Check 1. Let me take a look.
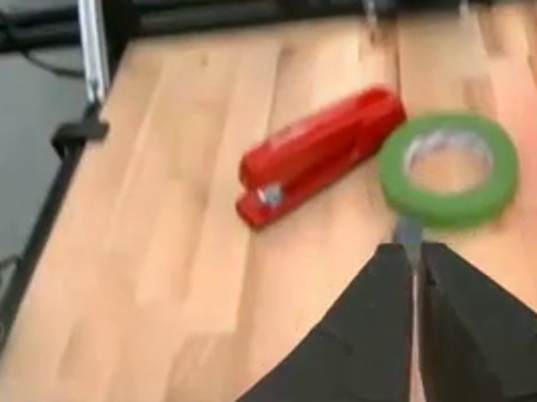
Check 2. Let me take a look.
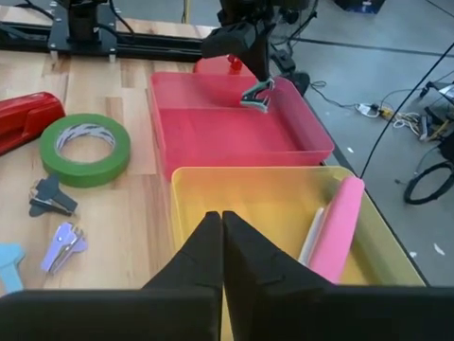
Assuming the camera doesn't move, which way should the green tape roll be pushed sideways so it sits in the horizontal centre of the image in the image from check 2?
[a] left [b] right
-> b
